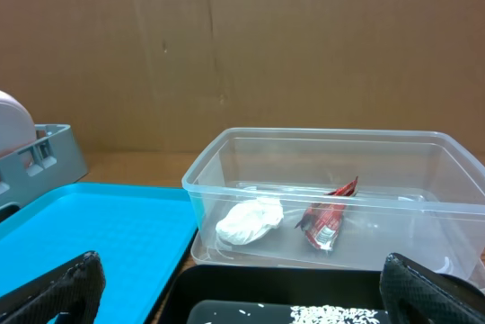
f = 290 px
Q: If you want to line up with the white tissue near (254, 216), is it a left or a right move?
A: Right.
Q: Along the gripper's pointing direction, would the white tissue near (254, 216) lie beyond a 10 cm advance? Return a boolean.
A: True
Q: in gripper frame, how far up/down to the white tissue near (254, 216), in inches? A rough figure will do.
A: The up/down move of the end effector in its own frame that lines it up with the white tissue near (254, 216) is 6 in down.
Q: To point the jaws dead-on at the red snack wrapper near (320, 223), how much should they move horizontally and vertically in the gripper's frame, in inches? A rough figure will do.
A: It's 3 in right and 4 in down in the gripper's frame.
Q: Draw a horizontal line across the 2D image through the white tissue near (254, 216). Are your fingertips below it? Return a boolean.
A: True.
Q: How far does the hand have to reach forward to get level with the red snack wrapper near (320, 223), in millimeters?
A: 176 mm in the pointing direction.
